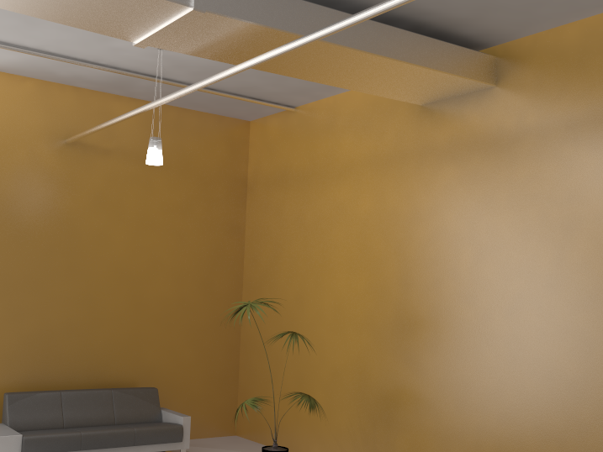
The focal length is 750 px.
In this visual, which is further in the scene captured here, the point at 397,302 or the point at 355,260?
the point at 355,260

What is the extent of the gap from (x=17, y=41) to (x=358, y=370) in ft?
16.9

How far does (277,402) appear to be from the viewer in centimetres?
973

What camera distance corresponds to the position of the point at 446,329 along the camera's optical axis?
7562mm

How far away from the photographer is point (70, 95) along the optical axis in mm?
9223

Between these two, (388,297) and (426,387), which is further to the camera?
(388,297)

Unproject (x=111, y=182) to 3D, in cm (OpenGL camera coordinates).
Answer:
(-245, 56, -949)

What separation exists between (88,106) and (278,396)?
4.47 meters

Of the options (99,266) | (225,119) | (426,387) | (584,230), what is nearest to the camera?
(584,230)

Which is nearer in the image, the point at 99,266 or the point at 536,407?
the point at 536,407

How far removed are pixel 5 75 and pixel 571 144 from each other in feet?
20.8

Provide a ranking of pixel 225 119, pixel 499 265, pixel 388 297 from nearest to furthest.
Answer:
pixel 499 265 < pixel 388 297 < pixel 225 119

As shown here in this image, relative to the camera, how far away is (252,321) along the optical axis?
1035cm

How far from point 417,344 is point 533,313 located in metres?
1.45

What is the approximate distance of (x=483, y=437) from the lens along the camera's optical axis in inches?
279

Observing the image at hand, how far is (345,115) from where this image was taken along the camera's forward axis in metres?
9.13

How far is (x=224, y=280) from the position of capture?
34.3ft

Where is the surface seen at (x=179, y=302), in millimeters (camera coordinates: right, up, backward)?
(-1648, -1028, -9993)

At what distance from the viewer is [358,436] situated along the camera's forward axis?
8437 millimetres

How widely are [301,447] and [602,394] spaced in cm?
414

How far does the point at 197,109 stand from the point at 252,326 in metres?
3.10

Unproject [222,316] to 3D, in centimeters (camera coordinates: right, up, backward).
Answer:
(-111, -127, -1039)

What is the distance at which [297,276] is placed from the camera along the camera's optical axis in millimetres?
9610
